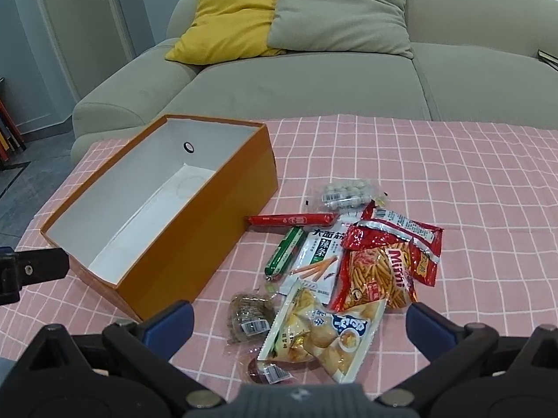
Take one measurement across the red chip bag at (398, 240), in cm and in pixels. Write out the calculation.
Real span ~ 11.3 cm
Edges: (357, 222), (439, 259)
Span in the image = sqrt((439 - 357)**2 + (259 - 222)**2) = 90 px
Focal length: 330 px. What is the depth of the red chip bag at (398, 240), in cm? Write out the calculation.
Distance from the camera = focal length * real span / span in the image = 330 * 11.3 / 90 = 41.4 cm
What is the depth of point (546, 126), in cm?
59.0
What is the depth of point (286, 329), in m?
0.293
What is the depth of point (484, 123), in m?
0.611
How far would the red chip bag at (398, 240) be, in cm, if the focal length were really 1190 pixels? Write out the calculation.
Distance from the camera = focal length * real span / span in the image = 1190 * 11.3 / 90 = 149.4 cm
